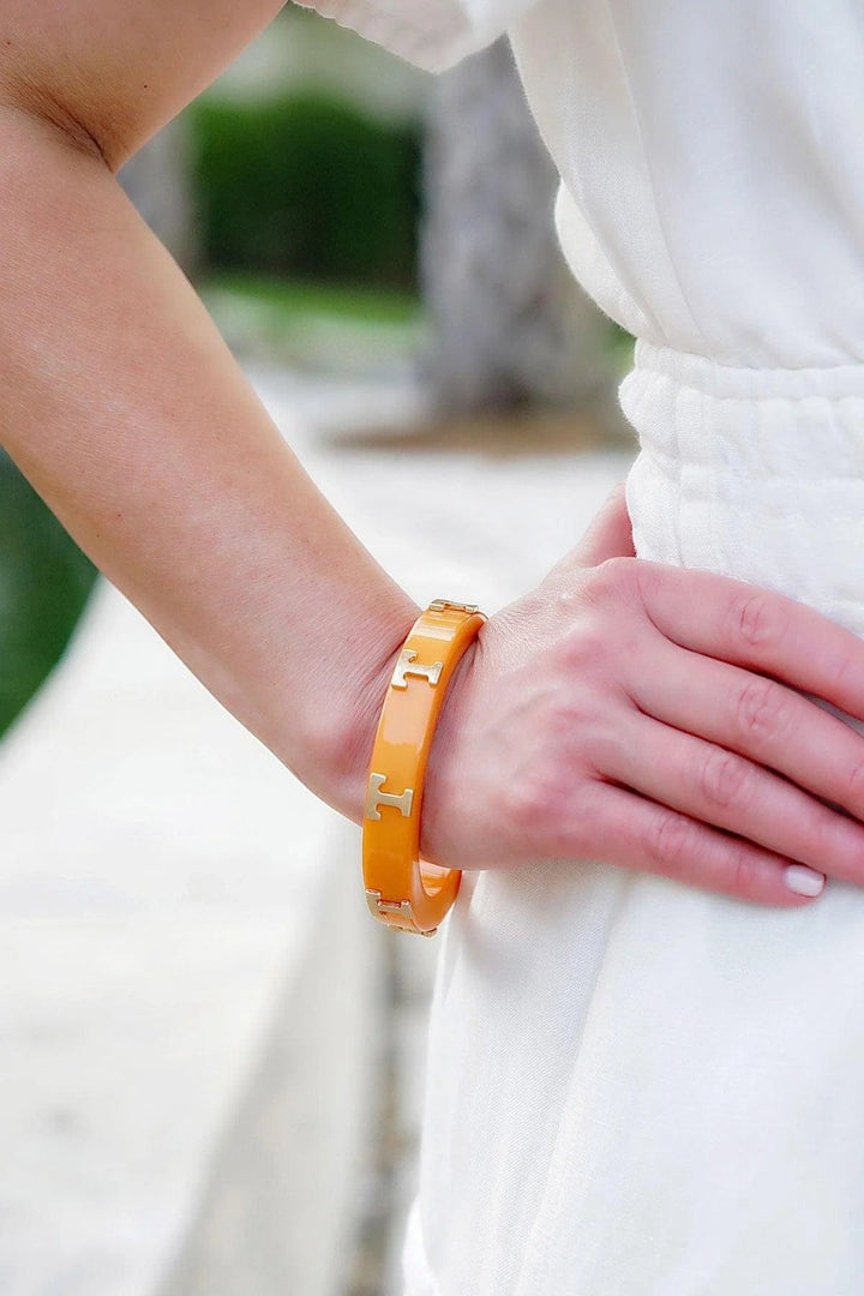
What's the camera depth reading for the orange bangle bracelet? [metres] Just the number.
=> 0.500
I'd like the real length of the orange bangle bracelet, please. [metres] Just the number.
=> 0.074
